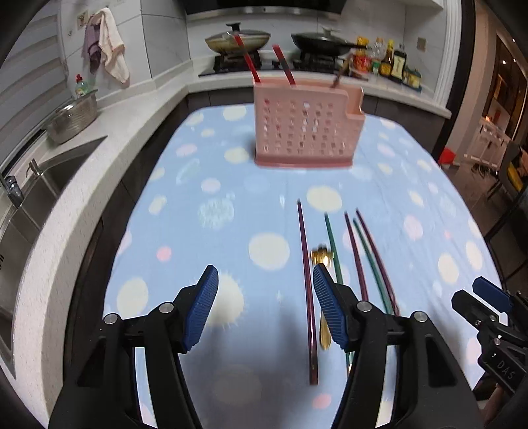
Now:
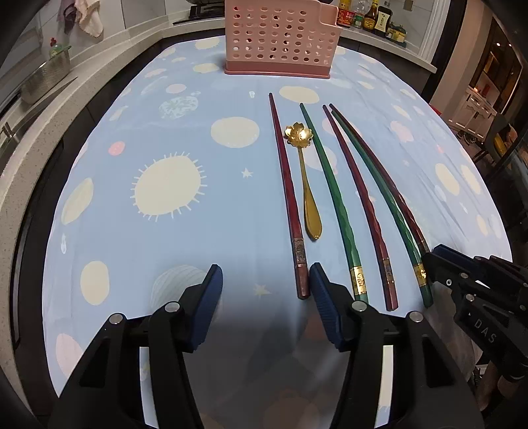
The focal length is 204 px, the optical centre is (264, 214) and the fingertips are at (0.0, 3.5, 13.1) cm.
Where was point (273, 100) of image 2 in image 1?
[301, 212]
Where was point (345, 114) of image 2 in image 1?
[363, 217]
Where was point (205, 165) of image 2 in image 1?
[246, 286]
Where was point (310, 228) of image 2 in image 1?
[322, 341]
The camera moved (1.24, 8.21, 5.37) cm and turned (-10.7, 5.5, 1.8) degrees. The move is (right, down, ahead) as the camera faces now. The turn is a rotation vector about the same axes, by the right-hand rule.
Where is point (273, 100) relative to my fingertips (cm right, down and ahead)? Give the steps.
Same point in image 1: (301, 212)
Lens distortion: too large to triangulate
Estimated depth ≈ 22.5 cm
Right of the camera ≈ 1.2 cm
Down from the camera ≈ -14.1 cm
From the fingertips = (right, down, depth) − fingertips = (1.2, -14.1, 22.5) − (0.0, 3.5, 13.1) = (1.2, -17.6, 9.4) cm
Would closing now pinch that exact spot? no
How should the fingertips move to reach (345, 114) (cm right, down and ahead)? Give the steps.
Same point in image 1: (363, 217)
Lens distortion: too large to triangulate
Estimated depth ≈ 22.5 cm
Right of the camera ≈ 10.4 cm
Down from the camera ≈ -12.9 cm
From the fingertips = (right, down, depth) − fingertips = (10.4, -12.9, 22.5) − (0.0, 3.5, 13.1) = (10.4, -16.4, 9.4) cm
Would closing now pinch that exact spot? no
